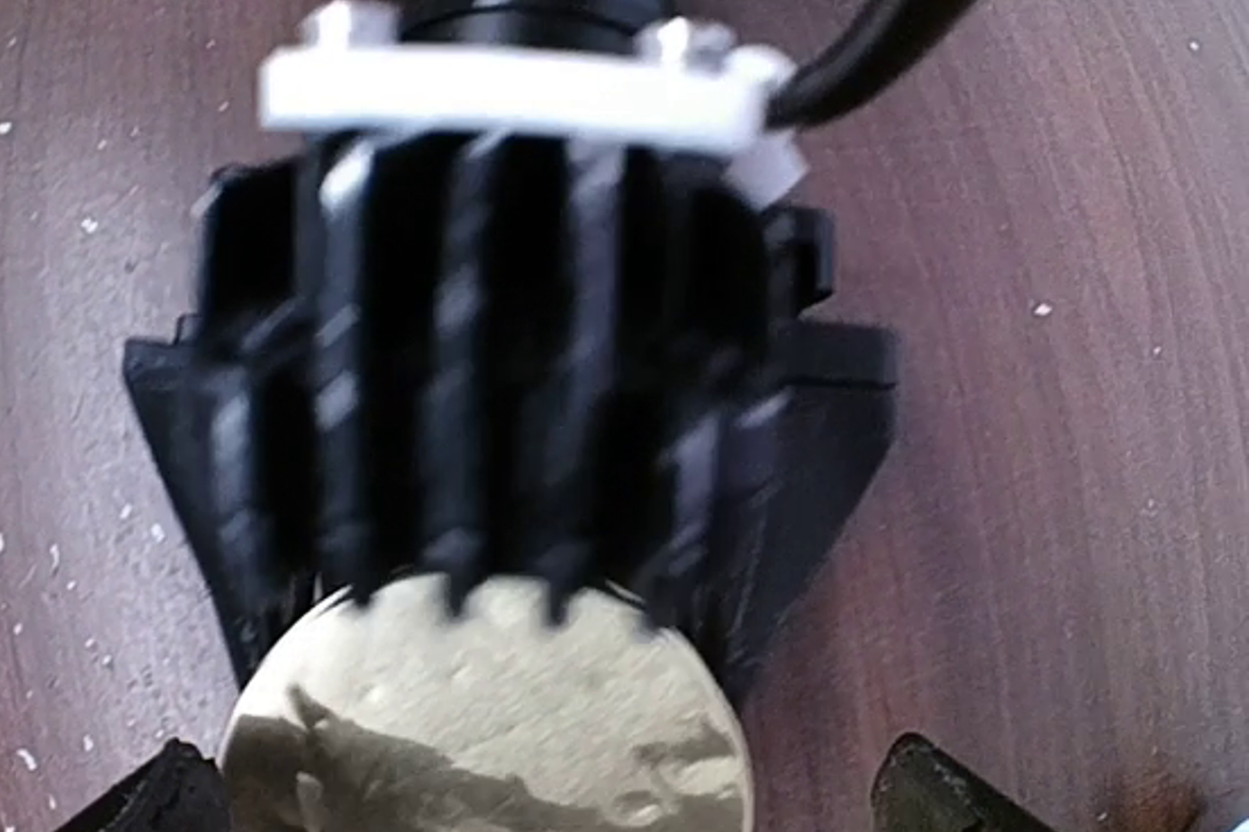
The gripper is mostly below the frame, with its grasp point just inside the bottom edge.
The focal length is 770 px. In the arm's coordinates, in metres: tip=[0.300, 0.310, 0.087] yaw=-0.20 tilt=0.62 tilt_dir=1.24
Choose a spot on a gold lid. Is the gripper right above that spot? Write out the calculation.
Gold lid: pixel (486, 774)
Going straight down, the gripper lands at: (541, 775)
Error right in the image ≈ -0.008 m
Error up in the image ≈ 0.000 m
Image right, in the arm's axes = (cos(yaw), sin(yaw)) = (cos(-0.20), sin(-0.20)) = (0.980, -0.199)
Image up, in the arm's axes = (-sin(yaw), cos(yaw)) = (0.199, 0.980)
Move = error right * image right + error up * image up = -0.008 * (0.980, -0.199) + 0.000 * (0.199, 0.980) = (-0.008, 0.002) m
New position = tip + move = (0.300, 0.310) + (-0.008, 0.002) = (0.292, 0.312) m
Distance to move = sqrt((-0.008)^2 + 0.002^2) = 0.008 m
Lined up (within 0.02 m)? 0.008 < 0.02, so yes
